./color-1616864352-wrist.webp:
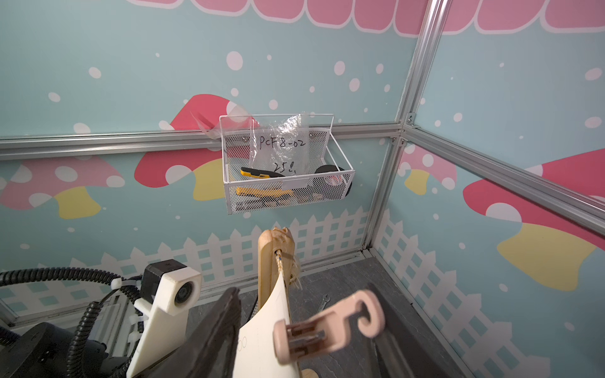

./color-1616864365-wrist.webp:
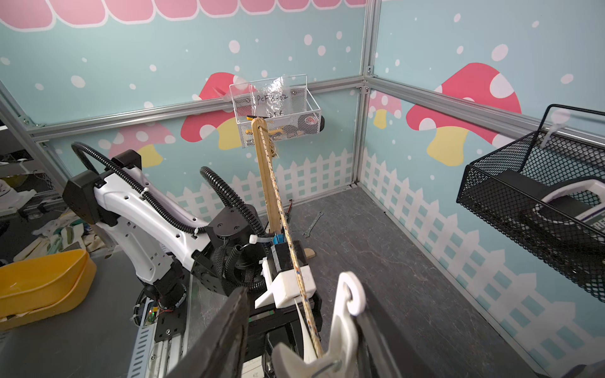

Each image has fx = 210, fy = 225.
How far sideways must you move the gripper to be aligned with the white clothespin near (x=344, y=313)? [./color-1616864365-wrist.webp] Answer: right: 16 mm
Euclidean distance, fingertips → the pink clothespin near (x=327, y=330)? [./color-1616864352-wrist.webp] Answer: around 19 mm
